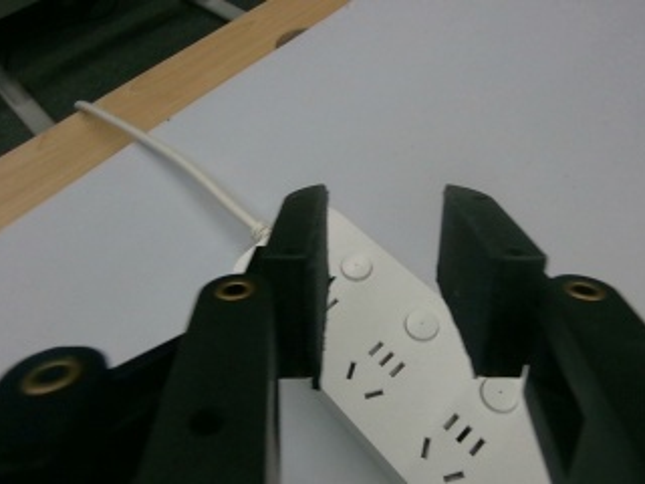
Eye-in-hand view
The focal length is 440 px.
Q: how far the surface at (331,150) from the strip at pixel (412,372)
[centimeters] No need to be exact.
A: 17
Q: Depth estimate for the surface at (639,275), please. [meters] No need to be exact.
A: 0.22
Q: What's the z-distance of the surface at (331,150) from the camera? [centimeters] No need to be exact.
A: 30
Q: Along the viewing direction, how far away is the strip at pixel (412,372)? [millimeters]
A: 180
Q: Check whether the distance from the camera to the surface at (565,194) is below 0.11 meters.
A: nope
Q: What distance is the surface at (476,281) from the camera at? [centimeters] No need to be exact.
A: 8
